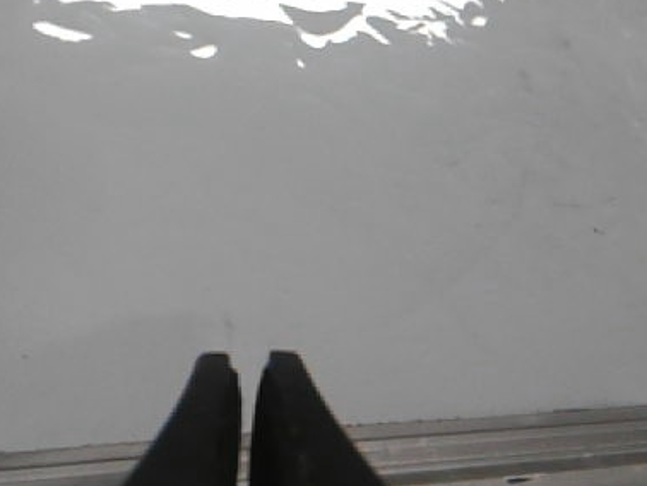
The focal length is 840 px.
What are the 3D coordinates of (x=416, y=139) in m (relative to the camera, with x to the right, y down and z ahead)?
(0.020, -0.022, 0.183)

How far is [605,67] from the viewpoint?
0.20 meters

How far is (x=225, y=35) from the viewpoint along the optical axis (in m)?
0.17

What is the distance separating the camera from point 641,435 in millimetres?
188

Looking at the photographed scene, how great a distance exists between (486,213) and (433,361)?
0.04m

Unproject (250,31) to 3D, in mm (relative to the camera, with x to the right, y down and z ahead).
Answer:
(-15, -44, 173)

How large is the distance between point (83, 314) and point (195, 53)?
5.7 centimetres

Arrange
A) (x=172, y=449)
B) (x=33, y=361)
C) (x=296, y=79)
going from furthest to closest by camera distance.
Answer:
(x=296, y=79)
(x=33, y=361)
(x=172, y=449)

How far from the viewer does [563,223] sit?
192 mm

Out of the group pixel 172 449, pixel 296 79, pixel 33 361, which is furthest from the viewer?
pixel 296 79

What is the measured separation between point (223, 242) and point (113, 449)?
1.70 inches

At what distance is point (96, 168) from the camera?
0.522 ft

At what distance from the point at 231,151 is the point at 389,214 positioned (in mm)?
36

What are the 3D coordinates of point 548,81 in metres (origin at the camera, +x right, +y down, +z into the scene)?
(0.051, -0.037, 0.196)

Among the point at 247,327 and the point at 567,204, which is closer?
the point at 247,327

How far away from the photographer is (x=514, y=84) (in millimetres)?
193

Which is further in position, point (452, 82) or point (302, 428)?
point (452, 82)

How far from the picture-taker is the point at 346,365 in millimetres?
171

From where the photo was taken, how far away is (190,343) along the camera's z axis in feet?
0.53

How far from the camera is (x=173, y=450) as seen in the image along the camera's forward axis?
8.7 centimetres

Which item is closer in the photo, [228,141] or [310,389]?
[310,389]

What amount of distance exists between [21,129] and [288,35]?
0.06 meters

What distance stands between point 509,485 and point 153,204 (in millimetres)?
90
